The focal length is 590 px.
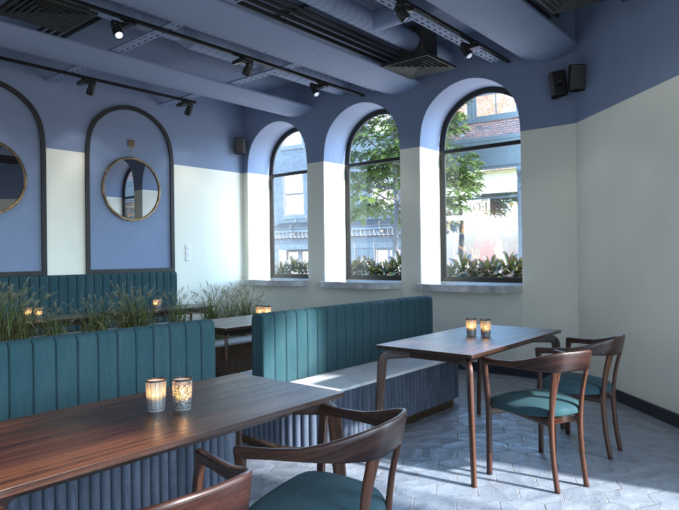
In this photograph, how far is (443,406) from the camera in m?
5.12

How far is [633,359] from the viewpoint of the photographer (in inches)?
202

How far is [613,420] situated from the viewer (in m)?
4.03

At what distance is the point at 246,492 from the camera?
1515 millimetres

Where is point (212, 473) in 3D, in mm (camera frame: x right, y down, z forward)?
(-682, 1174, 3186)

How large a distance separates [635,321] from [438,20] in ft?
10.4

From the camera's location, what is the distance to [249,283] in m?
8.91

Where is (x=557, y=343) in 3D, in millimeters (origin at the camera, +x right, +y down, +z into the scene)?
(1666, 677, 4518)

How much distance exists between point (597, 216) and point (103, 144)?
5.97m

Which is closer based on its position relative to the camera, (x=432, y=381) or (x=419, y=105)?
(x=432, y=381)

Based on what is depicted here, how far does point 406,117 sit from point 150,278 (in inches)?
159

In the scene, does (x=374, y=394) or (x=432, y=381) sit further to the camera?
(x=432, y=381)

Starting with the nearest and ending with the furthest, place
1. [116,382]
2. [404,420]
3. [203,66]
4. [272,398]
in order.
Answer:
[404,420]
[272,398]
[116,382]
[203,66]

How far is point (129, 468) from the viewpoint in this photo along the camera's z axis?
9.21 feet

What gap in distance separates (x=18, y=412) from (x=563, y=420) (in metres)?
2.89

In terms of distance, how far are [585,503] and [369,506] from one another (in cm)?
180

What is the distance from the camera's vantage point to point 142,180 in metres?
8.07

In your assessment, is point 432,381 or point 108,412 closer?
point 108,412

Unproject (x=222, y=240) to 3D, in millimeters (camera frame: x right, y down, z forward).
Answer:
(-1801, -227, 9126)

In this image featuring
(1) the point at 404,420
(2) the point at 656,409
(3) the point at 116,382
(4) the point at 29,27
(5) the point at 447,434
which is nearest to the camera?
(1) the point at 404,420

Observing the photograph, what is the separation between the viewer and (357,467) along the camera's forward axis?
375 centimetres

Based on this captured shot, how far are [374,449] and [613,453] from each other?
276cm

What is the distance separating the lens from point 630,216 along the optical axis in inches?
202
